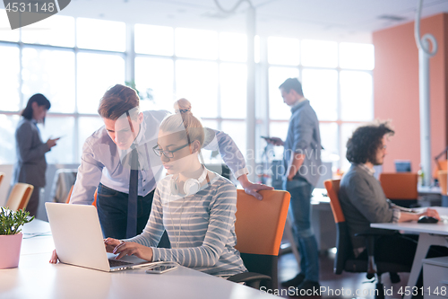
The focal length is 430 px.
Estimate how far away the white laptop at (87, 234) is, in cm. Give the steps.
Edge pixels: (56, 253), (161, 262)
Actual span ~ 30.3 cm
Span in pixels = sqrt((161 - 56)**2 + (262 - 253)**2) = 105 px
Depth = focal length * actual span / span in pixels = 430 * 30.3 / 105 = 124.1 cm
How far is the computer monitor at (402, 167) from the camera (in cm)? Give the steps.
Edge pixels: (394, 166), (411, 166)
Actual span ~ 22.5 cm
Span in pixels = 411 - 394 = 17 px
Depth = focal length * actual span / span in pixels = 430 * 22.5 / 17 = 569.1 cm
